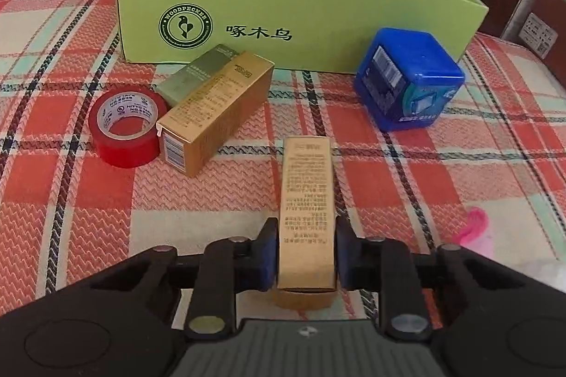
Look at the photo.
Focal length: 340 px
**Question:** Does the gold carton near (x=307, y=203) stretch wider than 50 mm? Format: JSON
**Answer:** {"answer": false}

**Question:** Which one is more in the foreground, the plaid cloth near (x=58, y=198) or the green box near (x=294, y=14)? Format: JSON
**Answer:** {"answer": "plaid cloth"}

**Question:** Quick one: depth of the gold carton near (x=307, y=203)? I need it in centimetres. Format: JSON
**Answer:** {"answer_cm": 13.5}

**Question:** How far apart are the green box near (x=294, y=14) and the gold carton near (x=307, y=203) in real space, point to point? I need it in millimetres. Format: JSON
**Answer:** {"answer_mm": 135}

